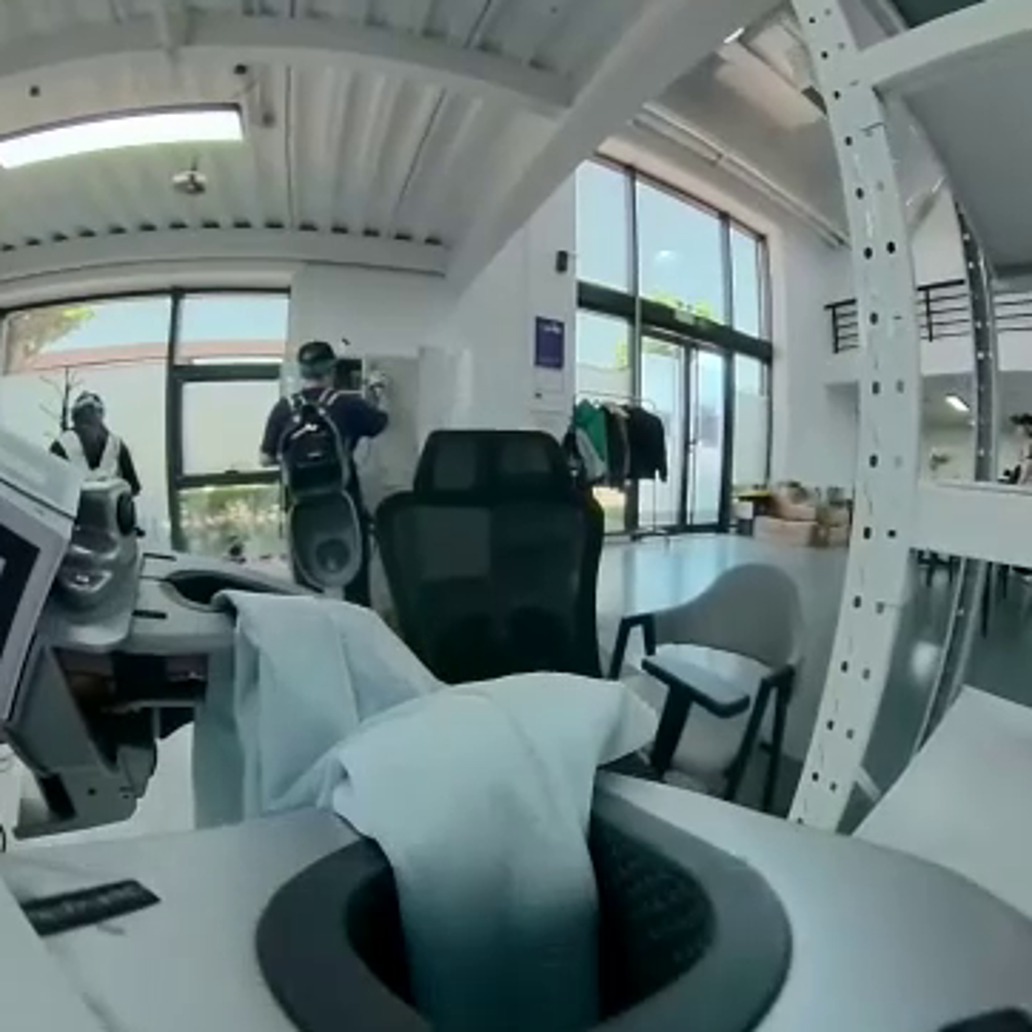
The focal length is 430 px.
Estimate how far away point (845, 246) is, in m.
4.652
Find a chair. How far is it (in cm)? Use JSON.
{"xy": [500, 565], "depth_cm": 93.0}
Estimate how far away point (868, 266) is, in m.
0.269
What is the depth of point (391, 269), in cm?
287.2
